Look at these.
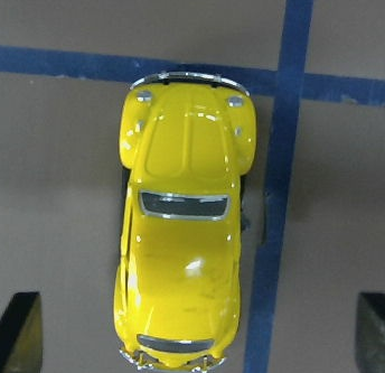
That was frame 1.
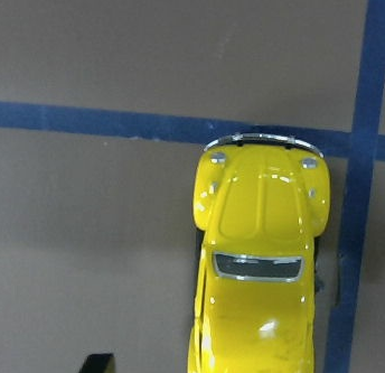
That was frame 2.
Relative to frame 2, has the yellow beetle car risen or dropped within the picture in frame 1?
risen
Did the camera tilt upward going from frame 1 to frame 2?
yes
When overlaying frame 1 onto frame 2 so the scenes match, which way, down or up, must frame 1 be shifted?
down
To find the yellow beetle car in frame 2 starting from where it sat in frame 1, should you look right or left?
right
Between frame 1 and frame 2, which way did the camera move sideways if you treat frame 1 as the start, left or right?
left
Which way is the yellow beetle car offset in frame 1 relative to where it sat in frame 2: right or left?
left
